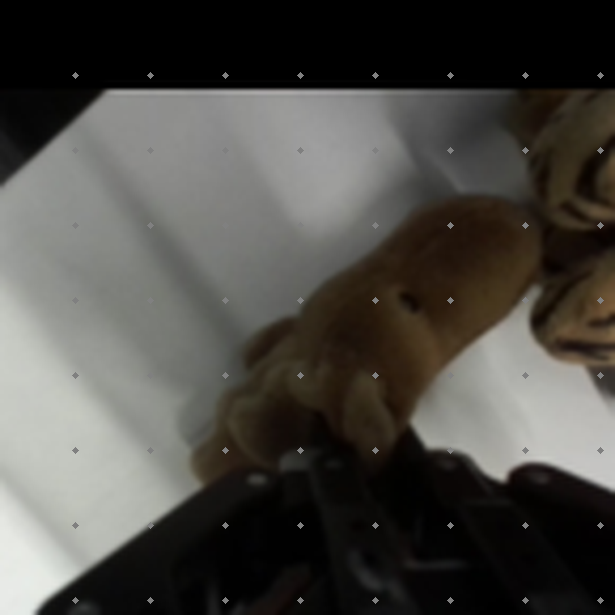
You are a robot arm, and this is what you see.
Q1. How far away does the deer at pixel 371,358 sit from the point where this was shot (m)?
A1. 0.130

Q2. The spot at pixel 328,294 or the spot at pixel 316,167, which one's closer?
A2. spot at pixel 328,294

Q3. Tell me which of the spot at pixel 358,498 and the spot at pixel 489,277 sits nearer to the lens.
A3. spot at pixel 358,498

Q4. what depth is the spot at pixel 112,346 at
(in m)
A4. 0.173

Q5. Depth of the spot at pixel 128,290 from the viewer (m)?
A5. 0.172

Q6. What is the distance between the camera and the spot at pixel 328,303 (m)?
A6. 0.138

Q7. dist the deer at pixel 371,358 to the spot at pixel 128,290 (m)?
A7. 0.089

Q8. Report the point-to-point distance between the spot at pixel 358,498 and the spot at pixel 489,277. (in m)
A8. 0.070

